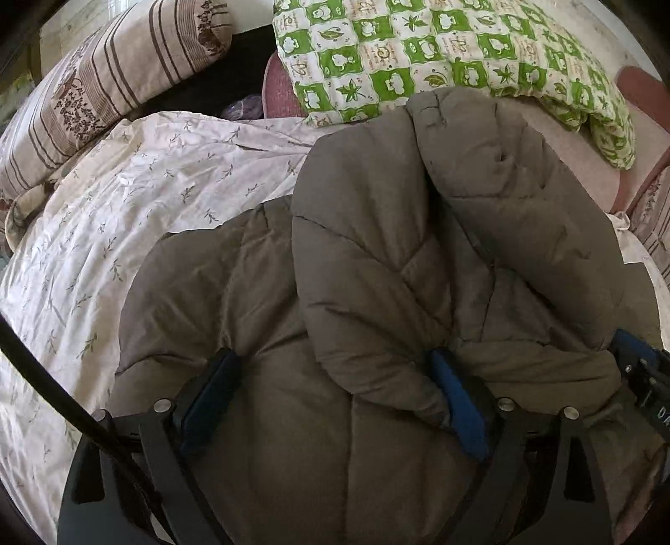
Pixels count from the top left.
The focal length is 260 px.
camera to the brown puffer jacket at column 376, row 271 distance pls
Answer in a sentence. The camera is separated from the brown puffer jacket at column 376, row 271 by 9.9 centimetres.
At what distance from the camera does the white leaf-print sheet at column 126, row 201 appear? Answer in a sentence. From where the picture was taken, the white leaf-print sheet at column 126, row 201 is about 21.7 centimetres away.
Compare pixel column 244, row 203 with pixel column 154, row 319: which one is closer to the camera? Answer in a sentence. The nearer to the camera, of pixel column 244, row 203 and pixel column 154, row 319, is pixel column 154, row 319.
